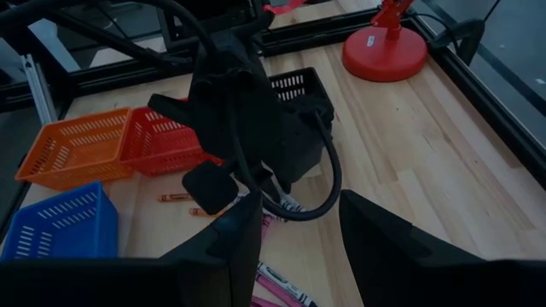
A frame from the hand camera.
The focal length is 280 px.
Of the spot at pixel (182, 81) and the black basket seen at (298, 85), which has the smaller depth?
=> the black basket seen at (298, 85)
Can you tell if the spot at pixel (272, 240) is more than 17 inches away from the camera? (Y/N)
=> N
how far the spot at pixel (272, 240) from the black basket seen at (298, 85)
=> 10.4 inches
What is the direct line distance between the spot at pixel (320, 230) and the spot at pixel (313, 124)?
=> 5.8 inches
Determine whether the spot at pixel (283, 87) is positioned farther from the camera than the spot at pixel (157, 195). (Y/N)
=> Y
Who's farther from the camera here, the spot at pixel (320, 230) or the spot at pixel (313, 124)?
=> the spot at pixel (320, 230)
Camera-to-spot at pixel (483, 119) range?
=> 15.9 inches
The spot at pixel (283, 87) is how far from the spot at pixel (483, 119)?
=> 12.1 inches
